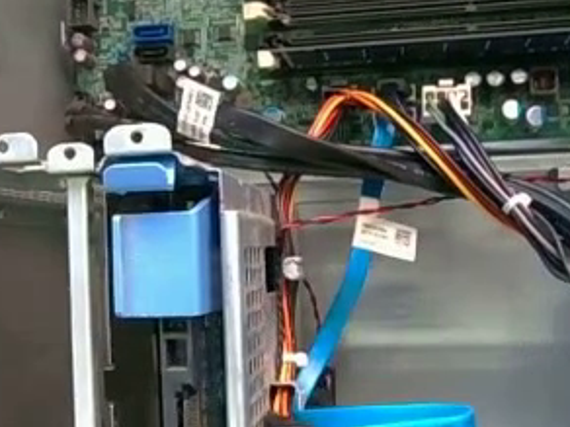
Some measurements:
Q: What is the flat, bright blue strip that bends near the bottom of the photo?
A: It is a flat blue cable.
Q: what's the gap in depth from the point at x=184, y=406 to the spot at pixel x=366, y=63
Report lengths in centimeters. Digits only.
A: 12.1
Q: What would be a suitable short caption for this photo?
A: Cables inside an open computer
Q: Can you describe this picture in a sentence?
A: The inside of an open computer is shown, with a green circuit board at the top, bundles of cables running across a metal case, and a metal bracket with a blue plastic part on the left.
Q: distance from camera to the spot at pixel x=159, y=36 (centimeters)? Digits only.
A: 33.6
